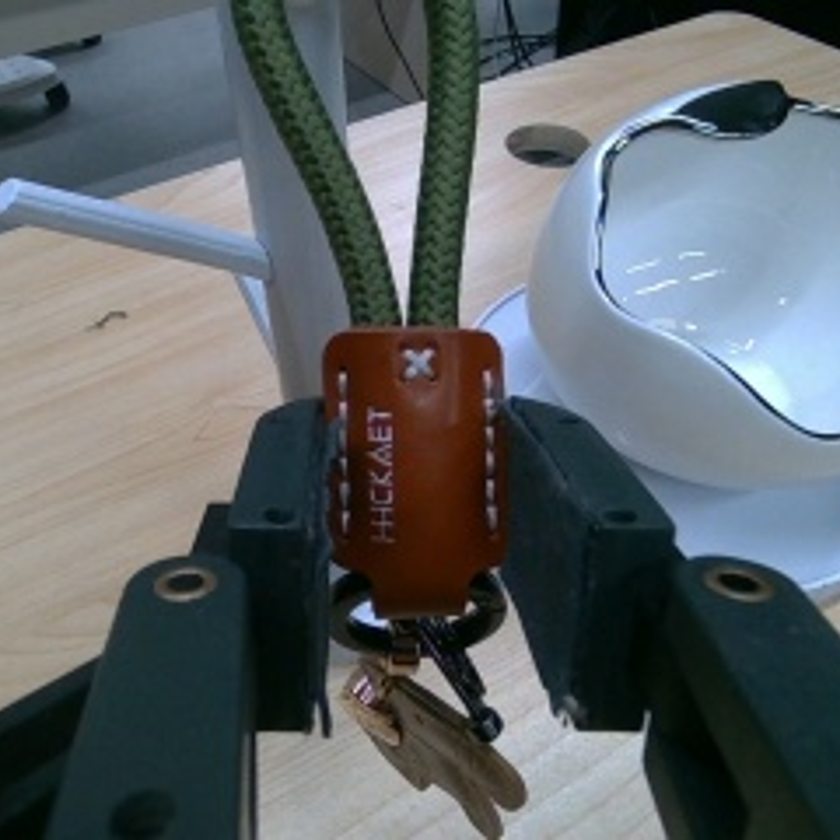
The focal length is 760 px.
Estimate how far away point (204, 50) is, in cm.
201.0
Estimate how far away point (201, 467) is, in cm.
29.2
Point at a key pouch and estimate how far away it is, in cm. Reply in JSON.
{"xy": [414, 376], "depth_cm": 9.7}
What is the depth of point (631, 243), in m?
0.286
